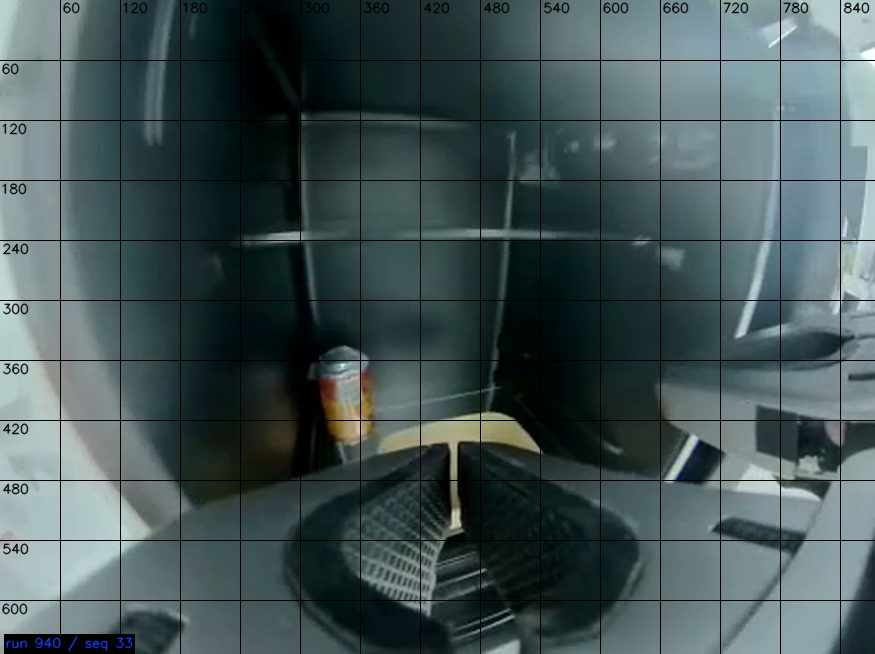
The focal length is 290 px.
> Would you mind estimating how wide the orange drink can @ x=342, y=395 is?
57 millimetres
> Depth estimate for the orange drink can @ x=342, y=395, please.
305 millimetres
